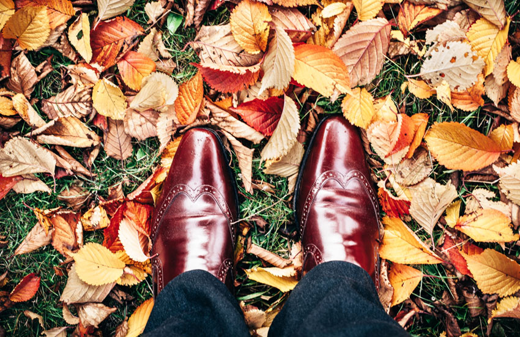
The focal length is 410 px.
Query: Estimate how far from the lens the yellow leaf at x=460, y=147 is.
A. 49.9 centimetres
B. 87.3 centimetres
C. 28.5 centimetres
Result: A. 49.9 centimetres
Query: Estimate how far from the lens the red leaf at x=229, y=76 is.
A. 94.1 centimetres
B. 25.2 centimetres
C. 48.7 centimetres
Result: C. 48.7 centimetres
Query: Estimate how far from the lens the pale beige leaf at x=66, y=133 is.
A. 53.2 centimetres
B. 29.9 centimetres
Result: A. 53.2 centimetres
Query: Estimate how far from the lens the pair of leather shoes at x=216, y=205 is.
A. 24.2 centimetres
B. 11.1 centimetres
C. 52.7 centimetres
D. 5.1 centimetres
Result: C. 52.7 centimetres
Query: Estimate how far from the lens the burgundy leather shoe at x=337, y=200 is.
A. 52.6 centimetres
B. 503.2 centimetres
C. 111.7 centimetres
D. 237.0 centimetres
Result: A. 52.6 centimetres
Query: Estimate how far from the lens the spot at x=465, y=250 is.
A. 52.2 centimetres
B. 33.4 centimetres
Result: A. 52.2 centimetres
